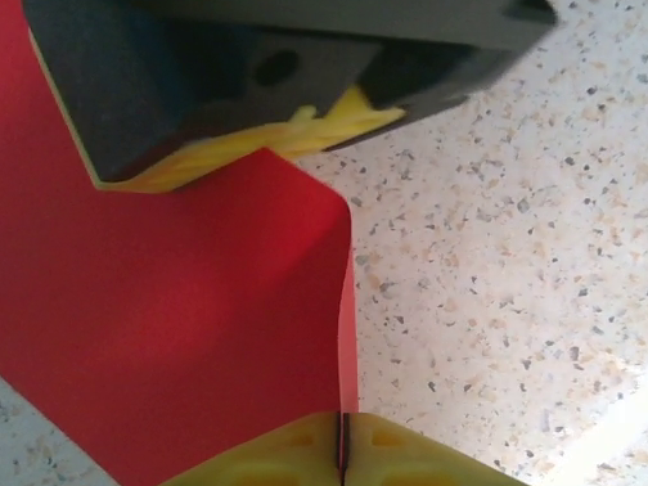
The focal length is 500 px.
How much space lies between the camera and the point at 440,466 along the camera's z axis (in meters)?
0.069

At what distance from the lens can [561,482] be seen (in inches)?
4.79

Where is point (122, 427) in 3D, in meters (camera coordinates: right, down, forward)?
(-0.052, 0.048, 0.129)

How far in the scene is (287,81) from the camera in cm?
6.4

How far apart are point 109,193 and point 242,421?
70mm

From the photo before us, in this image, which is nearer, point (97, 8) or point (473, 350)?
point (97, 8)

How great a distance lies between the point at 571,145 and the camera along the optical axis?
0.442 ft

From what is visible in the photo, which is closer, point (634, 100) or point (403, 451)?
point (403, 451)

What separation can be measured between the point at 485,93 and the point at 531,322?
0.209 ft

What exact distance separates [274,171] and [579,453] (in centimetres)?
10.5

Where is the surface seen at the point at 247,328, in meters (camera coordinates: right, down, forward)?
(-0.019, 0.022, 0.127)

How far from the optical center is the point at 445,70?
0.243 feet

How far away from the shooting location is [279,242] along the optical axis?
125 millimetres

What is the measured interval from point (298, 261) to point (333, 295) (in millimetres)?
12

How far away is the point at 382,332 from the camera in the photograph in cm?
13.1

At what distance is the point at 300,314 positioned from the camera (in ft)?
0.411

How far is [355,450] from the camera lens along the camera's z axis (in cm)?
7.3

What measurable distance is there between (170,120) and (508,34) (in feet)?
0.155

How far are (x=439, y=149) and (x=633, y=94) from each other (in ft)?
0.183

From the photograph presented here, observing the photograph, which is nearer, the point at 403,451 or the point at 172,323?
the point at 403,451

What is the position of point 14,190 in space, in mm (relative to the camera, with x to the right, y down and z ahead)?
(-85, -14, 139)
